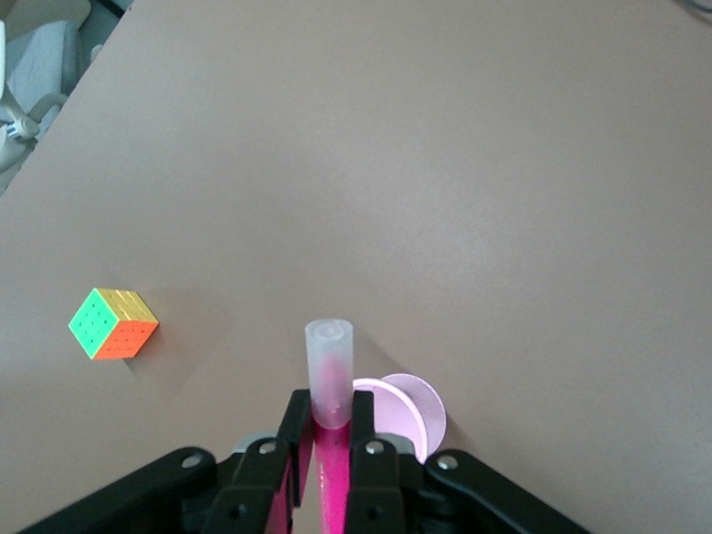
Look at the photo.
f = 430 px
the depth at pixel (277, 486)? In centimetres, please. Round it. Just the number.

10

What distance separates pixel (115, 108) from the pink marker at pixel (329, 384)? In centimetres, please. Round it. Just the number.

64

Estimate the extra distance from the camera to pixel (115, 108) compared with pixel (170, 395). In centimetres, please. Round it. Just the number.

10

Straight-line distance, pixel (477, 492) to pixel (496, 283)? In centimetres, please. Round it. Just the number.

31

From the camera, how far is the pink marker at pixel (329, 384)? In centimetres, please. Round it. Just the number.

14

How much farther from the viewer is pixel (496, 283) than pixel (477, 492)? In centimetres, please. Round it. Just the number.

30

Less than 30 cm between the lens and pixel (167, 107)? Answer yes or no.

no

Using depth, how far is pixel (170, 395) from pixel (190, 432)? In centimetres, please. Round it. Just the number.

5

